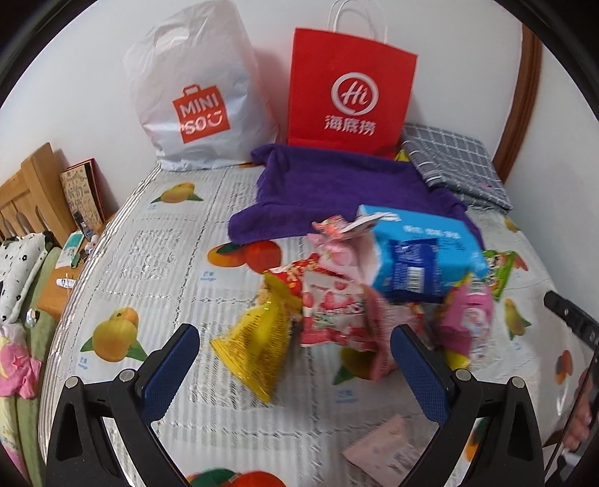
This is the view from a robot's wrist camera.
### Depth-wise, which is further back, the surface at column 397, row 419 or the surface at column 157, row 315?
The surface at column 157, row 315.

### Estimate the distance that separates the surface at column 400, row 97 and the surface at column 157, row 315.
Approximately 51 cm.

### dist the surface at column 397, row 419 to the surface at column 380, row 90?
Approximately 47 cm.

### So how far away from us is the surface at column 380, row 90 in this picture?
Approximately 31 cm.

